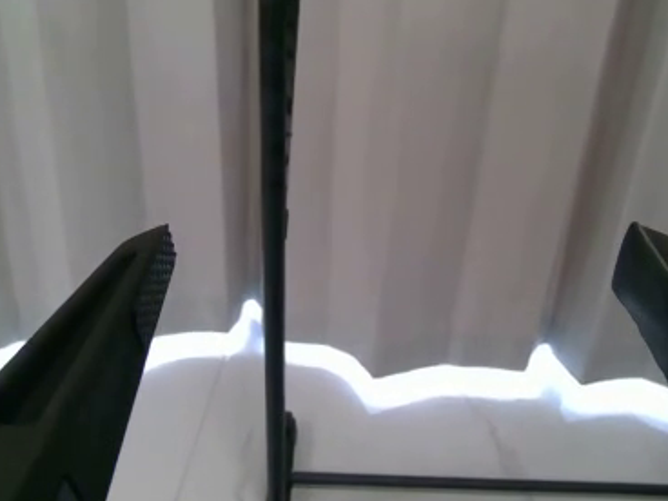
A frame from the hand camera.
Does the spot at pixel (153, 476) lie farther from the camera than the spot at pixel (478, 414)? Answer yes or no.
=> no
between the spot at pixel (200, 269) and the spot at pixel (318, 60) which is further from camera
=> The farther one is the spot at pixel (200, 269).
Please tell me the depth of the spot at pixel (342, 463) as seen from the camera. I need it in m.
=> 0.963 meters, roughly.
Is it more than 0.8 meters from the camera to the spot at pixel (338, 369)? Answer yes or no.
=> yes
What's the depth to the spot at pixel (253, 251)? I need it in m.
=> That's 1.060 meters.
